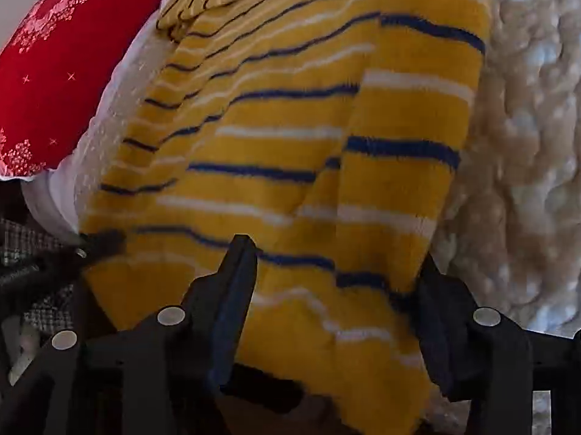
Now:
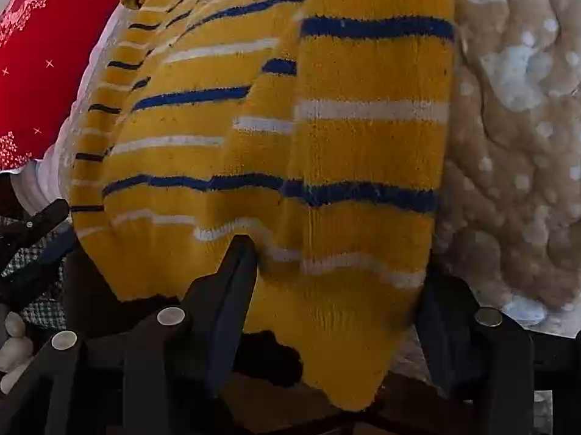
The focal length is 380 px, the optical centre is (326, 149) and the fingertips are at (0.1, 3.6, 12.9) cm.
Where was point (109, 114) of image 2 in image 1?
[141, 150]
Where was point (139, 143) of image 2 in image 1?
[190, 202]
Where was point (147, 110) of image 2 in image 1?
[201, 174]
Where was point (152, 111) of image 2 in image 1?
[207, 177]
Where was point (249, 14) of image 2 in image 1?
[310, 99]
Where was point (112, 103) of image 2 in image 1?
[145, 140]
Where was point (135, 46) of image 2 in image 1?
[171, 87]
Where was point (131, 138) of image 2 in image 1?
[182, 195]
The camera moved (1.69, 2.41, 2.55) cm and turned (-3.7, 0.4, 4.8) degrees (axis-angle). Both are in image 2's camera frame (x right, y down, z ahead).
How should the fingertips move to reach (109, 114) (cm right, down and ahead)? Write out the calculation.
Same point in image 1: (141, 150)
Lens distortion: too large to triangulate
Depth by eye: about 25.9 cm
Right of the camera: about -16.8 cm
Down from the camera: about -2.7 cm
From the fingertips = (right, down, depth) - fingertips = (-16.8, -2.7, 25.9) - (0.1, 3.6, 12.9) = (-16.9, -6.3, 13.0) cm
Is that point where the fingertips would close? no
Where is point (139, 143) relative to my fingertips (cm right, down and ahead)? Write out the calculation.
Same point in image 1: (190, 202)
Lens distortion: too large to triangulate
Depth by eye: about 18.7 cm
Right of the camera: about -10.1 cm
Down from the camera: about -0.3 cm
From the fingertips = (right, down, depth) - fingertips = (-10.1, -0.3, 18.7) - (0.1, 3.6, 12.9) = (-10.2, -3.9, 5.8) cm
Is that point where the fingertips would close? no
